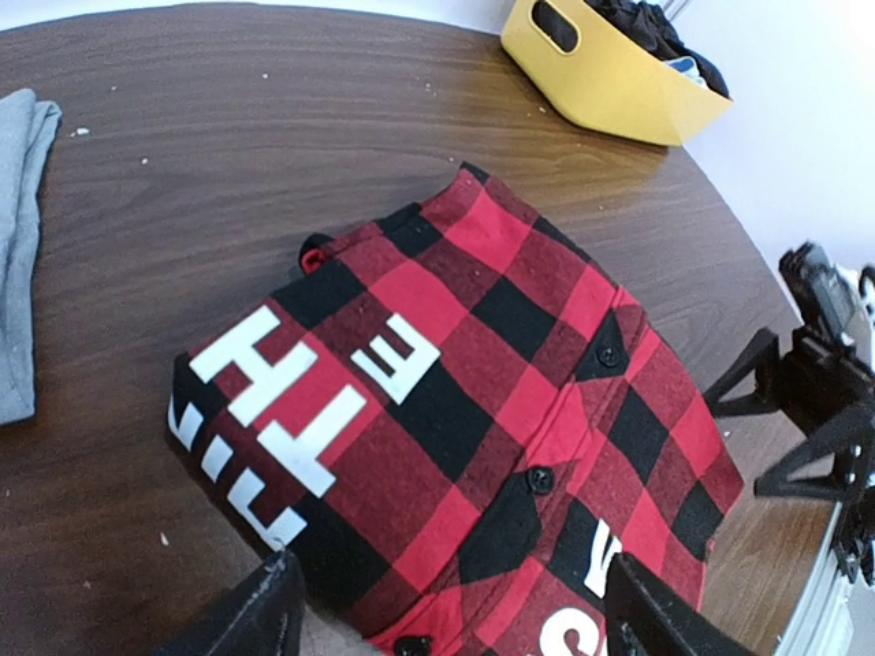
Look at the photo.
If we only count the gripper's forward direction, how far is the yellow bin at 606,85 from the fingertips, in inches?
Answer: Approx. 15.1 inches.
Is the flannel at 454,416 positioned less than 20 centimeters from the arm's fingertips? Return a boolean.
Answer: true
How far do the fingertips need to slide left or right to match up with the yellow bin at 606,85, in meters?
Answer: 0.146 meters to the right or so.
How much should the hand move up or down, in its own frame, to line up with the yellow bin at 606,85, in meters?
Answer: Shift 0.156 meters up.
